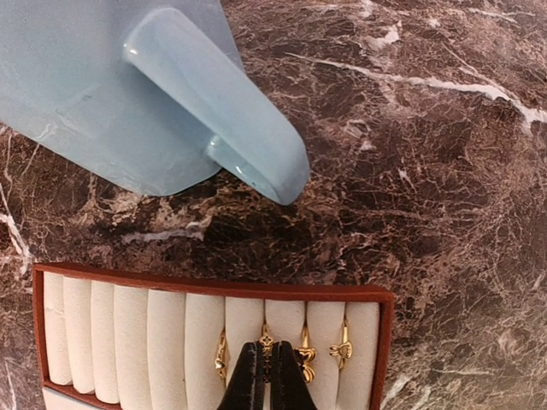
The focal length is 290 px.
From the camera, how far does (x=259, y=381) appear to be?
73mm

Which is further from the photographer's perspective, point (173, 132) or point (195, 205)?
point (195, 205)

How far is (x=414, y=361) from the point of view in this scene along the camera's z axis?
0.11 meters

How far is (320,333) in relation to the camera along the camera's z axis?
0.10 m

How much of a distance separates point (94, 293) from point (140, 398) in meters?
0.05

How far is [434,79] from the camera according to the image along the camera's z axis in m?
0.13

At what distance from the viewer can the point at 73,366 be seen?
0.324 ft

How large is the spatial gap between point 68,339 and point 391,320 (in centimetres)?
13.4

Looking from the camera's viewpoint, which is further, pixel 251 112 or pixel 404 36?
pixel 404 36

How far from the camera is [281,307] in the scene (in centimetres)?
9.7

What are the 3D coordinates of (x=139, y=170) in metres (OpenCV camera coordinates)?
(-0.044, -0.012, 0.096)

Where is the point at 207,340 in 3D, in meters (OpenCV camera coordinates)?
(-0.021, 0.049, 0.097)

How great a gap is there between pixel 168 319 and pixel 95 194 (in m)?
0.08

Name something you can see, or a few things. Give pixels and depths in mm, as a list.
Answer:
- tray [214, 288]: 99 mm

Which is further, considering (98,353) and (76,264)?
(76,264)

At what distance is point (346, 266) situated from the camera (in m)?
0.12

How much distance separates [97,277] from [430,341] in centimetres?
14.7

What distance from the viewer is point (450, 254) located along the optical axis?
11.5 centimetres
